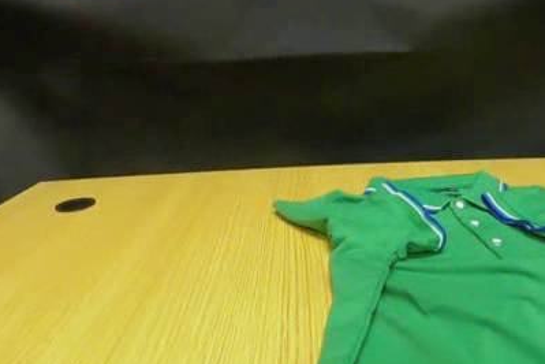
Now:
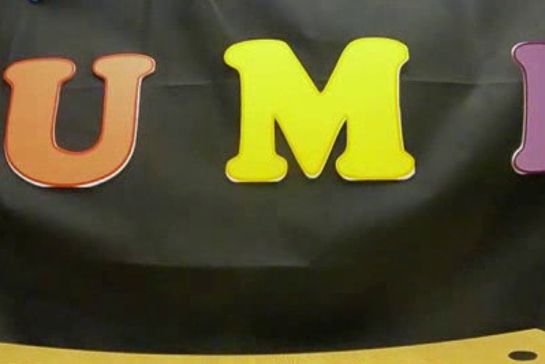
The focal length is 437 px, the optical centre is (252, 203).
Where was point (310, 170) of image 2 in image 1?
out of view
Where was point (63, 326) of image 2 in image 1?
[122, 150]
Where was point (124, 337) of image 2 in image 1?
[199, 158]
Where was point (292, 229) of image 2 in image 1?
[388, 11]
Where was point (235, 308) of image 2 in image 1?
[329, 111]
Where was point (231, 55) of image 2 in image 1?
out of view
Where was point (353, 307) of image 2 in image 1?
[465, 110]
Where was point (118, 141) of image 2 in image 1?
out of view
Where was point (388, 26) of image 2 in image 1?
out of view
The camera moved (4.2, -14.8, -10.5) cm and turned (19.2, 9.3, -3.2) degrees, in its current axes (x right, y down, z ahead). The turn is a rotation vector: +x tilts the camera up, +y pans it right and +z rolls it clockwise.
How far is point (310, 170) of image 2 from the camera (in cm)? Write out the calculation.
In image 1: out of view, so can't triangulate
Depth ≈ 76.9 cm
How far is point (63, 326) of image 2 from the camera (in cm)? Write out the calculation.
In image 1: (122, 150)
Lens distortion: too large to triangulate
Depth ≈ 77.3 cm
